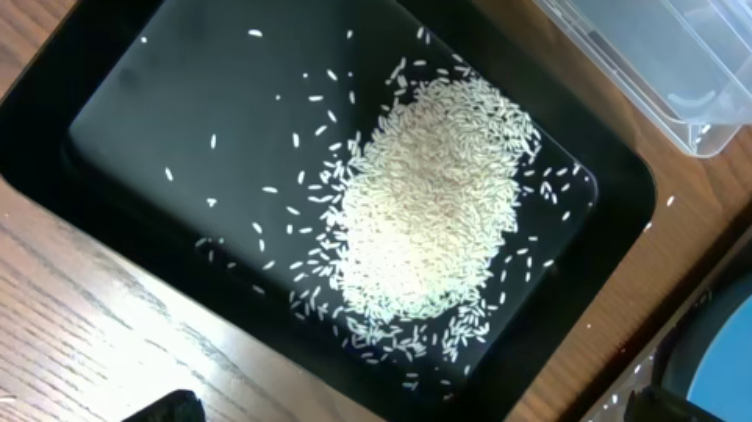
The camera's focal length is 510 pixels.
- If a hand at the photo's centre retreats from the black tray at [153, 75], does it go left or right?
- right
- If you ran np.fliplr on the photo, which side would the black tray at [153, 75] appear on, right or left?
- right
